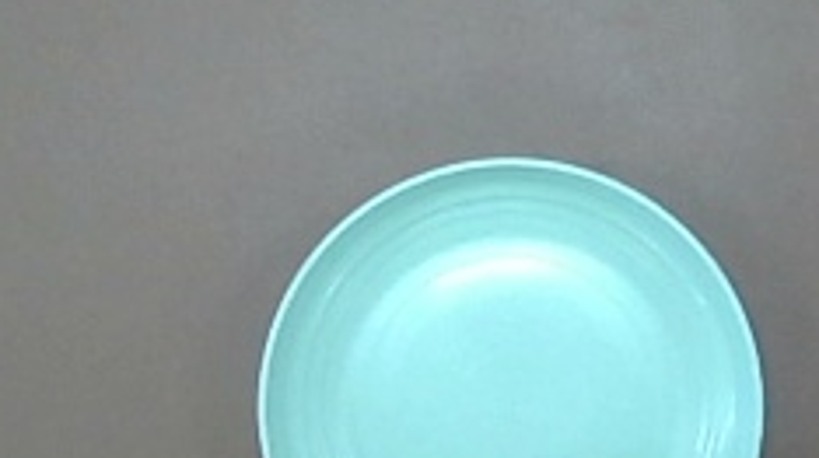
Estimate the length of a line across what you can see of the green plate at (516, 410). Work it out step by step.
Physical size ≈ 19.8 cm
Edge pixels: (257, 409), (764, 409)
Apparent size = 764 − 257 = 507 px
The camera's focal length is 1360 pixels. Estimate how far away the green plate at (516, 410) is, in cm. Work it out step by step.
Distance from the camera = focal length × physical size / apparent size = 1360 × 19.8 / 507 = 53.1 cm
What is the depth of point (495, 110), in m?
0.546
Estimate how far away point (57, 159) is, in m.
0.552
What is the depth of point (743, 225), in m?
0.547
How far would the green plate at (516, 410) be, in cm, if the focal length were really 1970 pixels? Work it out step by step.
Distance from the camera = focal length × physical size / apparent size = 1970 × 19.8 / 507 = 76.9 cm
